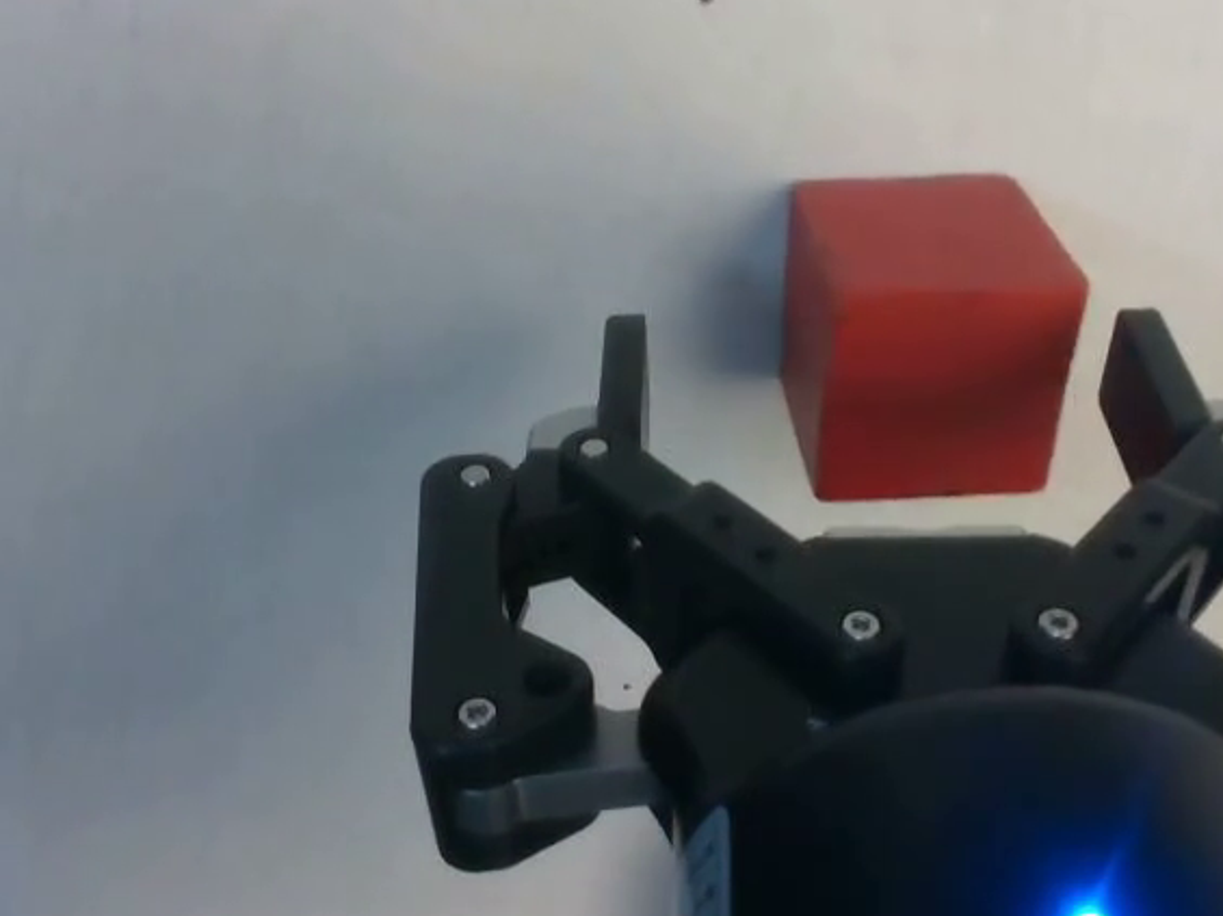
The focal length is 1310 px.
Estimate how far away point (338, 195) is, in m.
0.272
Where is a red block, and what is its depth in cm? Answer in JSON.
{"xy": [929, 334], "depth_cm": 24.5}
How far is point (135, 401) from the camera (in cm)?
29.6
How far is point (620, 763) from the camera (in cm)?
14.5
